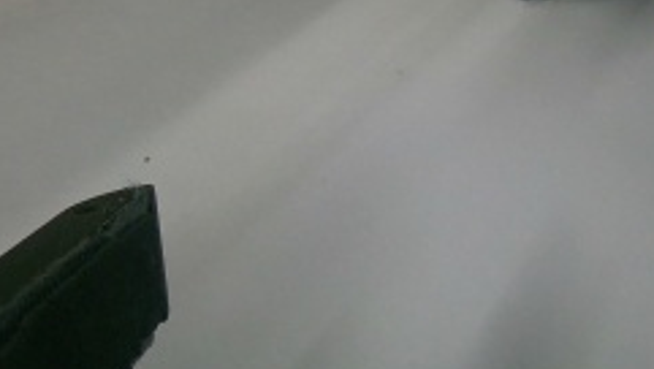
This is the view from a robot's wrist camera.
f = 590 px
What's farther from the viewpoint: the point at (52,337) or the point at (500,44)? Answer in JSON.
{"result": "point at (500,44)"}
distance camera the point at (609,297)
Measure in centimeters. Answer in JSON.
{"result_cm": 14.9}
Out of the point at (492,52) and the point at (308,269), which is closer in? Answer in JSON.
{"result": "point at (308,269)"}
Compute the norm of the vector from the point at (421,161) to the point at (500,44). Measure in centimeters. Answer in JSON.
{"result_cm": 6.5}
